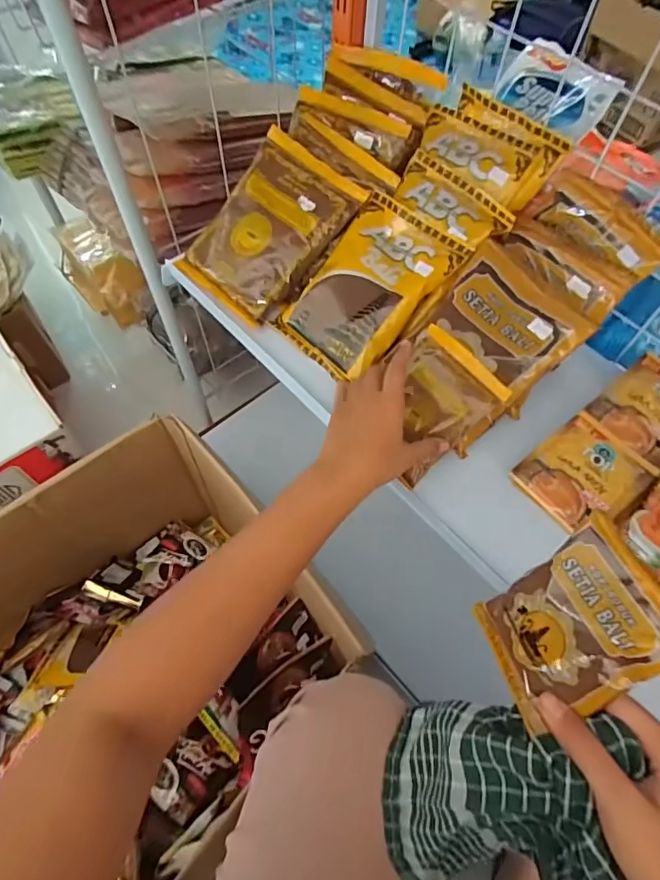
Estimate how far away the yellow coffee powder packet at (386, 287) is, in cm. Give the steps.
Edges: (423, 222), (313, 360)
True size ~ 18.2 cm
Size in pixels = sqrt((423 - 313)**2 + (360 - 222)**2) = 176 px
Focal length ~ 510 px
Depth = focal length * true size / size in pixels = 510 * 18.2 / 176 = 52.7 cm
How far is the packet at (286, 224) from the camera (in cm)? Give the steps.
Edges: (321, 161), (223, 301)
True size ~ 18.6 cm
Size in pixels = sqrt((321 - 223)**2 + (301 - 161)**2) = 171 px
Depth = focal length * true size / size in pixels = 510 * 18.6 / 171 = 55.5 cm
